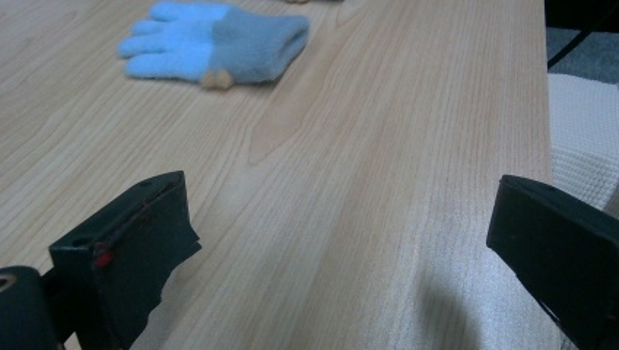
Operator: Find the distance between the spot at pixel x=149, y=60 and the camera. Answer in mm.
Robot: 199 mm
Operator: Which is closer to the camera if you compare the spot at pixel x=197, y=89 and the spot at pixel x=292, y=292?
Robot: the spot at pixel x=292, y=292
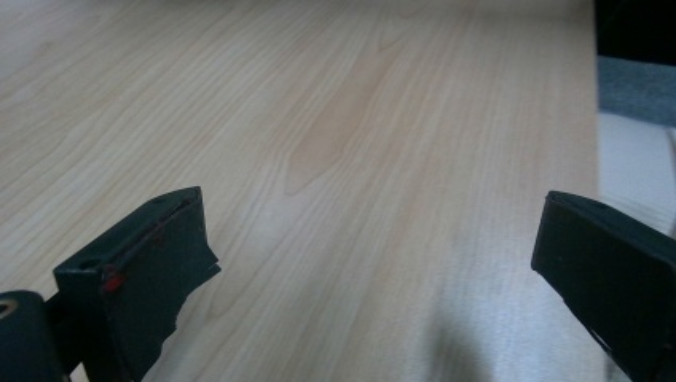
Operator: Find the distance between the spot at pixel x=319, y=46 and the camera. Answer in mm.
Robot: 233 mm
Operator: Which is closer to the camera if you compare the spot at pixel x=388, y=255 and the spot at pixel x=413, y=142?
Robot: the spot at pixel x=388, y=255
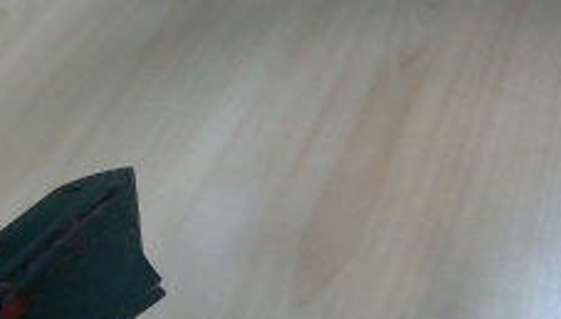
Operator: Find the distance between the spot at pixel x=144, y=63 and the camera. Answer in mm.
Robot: 277 mm
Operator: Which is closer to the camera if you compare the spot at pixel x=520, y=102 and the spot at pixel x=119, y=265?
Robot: the spot at pixel x=119, y=265
